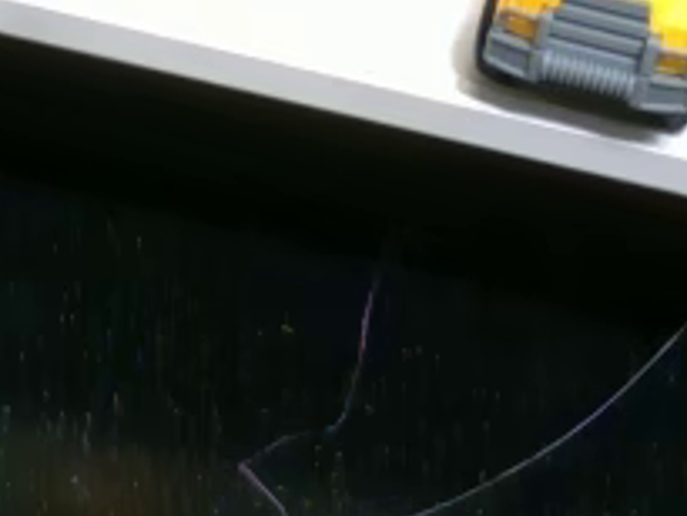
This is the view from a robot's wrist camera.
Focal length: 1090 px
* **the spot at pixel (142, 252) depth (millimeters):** 380
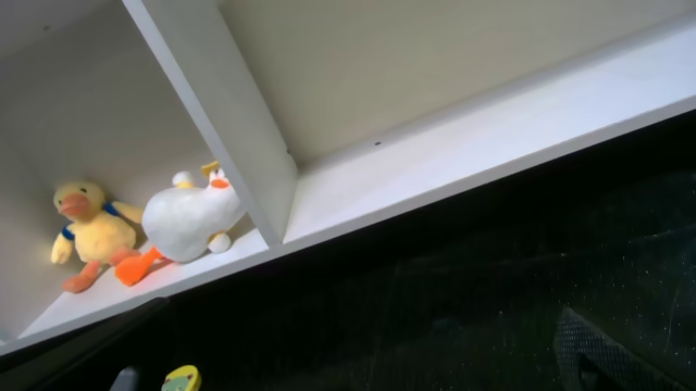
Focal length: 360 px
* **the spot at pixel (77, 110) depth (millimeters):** 420
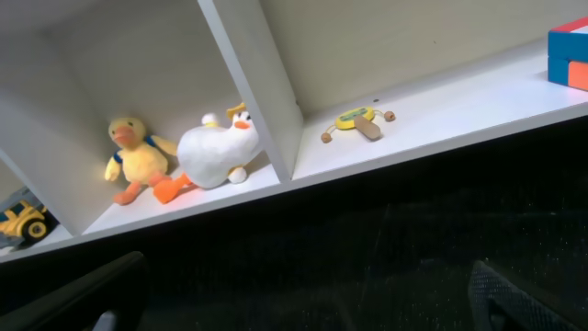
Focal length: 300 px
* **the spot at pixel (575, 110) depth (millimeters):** 252
